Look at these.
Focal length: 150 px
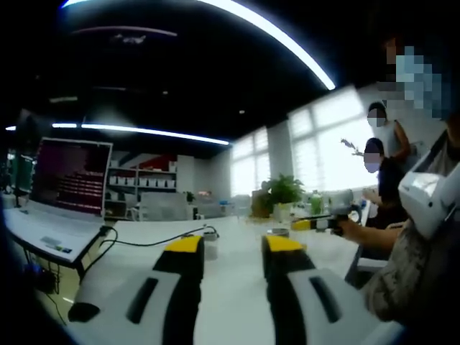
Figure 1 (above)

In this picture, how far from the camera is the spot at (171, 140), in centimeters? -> 499 cm
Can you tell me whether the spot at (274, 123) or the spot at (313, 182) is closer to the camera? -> The spot at (313, 182)
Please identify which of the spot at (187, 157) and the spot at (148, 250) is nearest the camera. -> The spot at (148, 250)
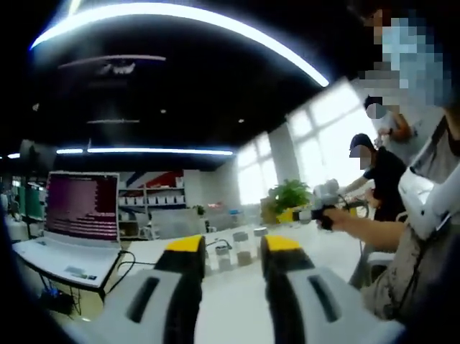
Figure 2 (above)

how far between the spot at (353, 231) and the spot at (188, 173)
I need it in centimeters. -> 566 cm
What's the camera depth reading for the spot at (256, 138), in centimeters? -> 405 cm
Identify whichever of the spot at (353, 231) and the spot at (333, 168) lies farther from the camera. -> The spot at (333, 168)
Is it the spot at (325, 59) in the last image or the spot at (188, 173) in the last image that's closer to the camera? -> The spot at (325, 59) in the last image
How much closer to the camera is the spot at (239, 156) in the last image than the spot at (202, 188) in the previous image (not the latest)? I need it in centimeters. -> 76 cm
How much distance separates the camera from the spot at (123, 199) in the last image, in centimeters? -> 400 cm
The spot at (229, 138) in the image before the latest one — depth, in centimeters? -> 490 cm
